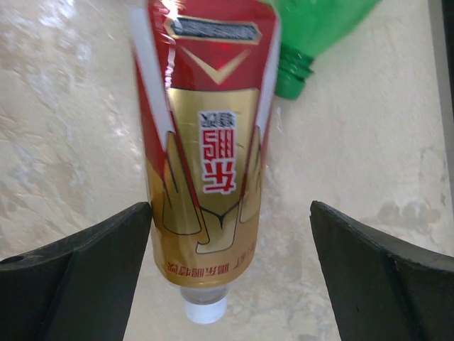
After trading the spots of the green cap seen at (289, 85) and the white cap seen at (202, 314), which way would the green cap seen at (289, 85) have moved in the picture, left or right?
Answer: left
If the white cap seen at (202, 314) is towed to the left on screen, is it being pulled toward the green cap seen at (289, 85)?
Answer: no
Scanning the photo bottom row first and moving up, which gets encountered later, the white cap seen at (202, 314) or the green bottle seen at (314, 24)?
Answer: the green bottle
